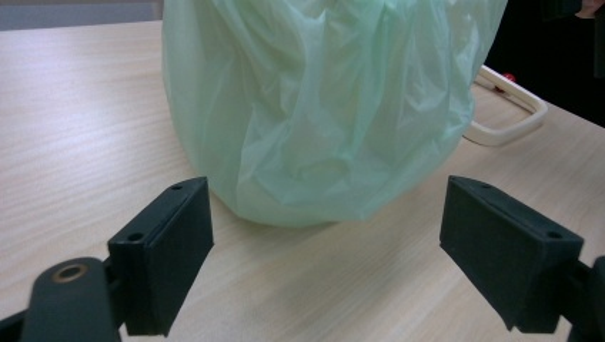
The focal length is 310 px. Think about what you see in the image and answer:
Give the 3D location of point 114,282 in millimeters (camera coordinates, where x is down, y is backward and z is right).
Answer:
(24, -65, -40)

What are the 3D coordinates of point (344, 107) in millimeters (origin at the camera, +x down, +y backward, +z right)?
(-25, -124, 17)

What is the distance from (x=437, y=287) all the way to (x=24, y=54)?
436 mm

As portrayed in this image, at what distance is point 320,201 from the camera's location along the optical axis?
0.445 ft

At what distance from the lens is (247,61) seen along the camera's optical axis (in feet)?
0.464

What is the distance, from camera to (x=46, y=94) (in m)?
0.274

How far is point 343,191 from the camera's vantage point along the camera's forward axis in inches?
5.38

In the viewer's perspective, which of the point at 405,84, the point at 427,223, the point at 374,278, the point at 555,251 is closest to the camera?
the point at 555,251

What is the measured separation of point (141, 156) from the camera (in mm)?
238

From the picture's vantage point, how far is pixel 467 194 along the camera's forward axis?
0.087 m

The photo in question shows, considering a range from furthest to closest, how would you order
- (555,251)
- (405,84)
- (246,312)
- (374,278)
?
(374,278) > (246,312) > (405,84) > (555,251)

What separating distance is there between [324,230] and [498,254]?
14.4 cm

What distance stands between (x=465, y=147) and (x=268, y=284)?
0.256m

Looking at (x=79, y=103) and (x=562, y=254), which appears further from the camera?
(x=79, y=103)

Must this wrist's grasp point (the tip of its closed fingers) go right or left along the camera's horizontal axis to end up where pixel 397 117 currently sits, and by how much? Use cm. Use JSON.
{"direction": "right", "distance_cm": 3.0}

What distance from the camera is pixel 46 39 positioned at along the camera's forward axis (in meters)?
0.348

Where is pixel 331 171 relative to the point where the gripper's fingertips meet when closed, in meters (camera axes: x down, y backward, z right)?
(-0.007, -0.020, 0.003)

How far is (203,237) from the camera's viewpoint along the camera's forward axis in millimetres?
95

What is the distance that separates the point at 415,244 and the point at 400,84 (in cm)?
13.5

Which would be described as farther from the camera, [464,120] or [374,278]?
[374,278]

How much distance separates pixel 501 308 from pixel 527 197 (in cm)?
25.5

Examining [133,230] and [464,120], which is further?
[464,120]

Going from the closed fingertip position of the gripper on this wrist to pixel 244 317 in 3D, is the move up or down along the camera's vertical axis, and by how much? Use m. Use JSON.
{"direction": "down", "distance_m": 0.070}

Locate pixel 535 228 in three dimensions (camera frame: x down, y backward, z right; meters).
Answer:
(0.013, -0.068, 0.051)

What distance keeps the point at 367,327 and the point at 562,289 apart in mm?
122

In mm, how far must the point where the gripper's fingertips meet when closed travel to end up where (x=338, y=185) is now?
23

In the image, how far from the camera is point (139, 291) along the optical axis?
2.64 inches
